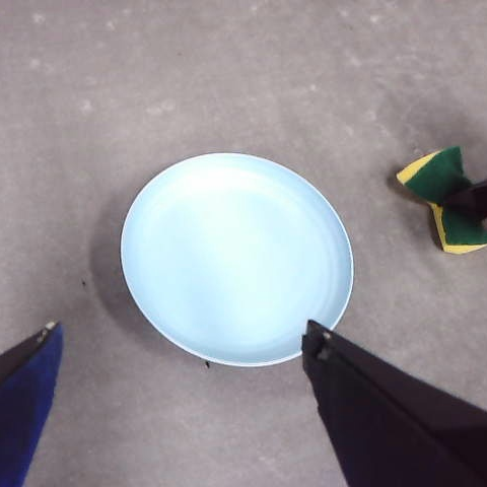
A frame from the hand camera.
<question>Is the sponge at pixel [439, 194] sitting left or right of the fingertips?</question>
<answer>Compared with the jaws, the sponge at pixel [439, 194] is off to the right.</answer>
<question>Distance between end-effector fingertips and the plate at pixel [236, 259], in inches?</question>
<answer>The plate at pixel [236, 259] sits 11.3 in from the gripper's fingertips.</answer>
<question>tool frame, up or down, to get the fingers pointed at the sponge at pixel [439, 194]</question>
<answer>To aim directly at the sponge at pixel [439, 194], the end effector must shift, in its own frame, down.</answer>
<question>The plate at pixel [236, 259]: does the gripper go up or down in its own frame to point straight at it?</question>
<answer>In the gripper's own frame, pointing straight at the plate at pixel [236, 259] requires the gripper to move down.</answer>
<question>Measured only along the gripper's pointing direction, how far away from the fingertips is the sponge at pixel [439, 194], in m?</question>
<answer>Along the gripper's pointing direction, the sponge at pixel [439, 194] lies ahead of the fingertips by 0.325 m.</answer>
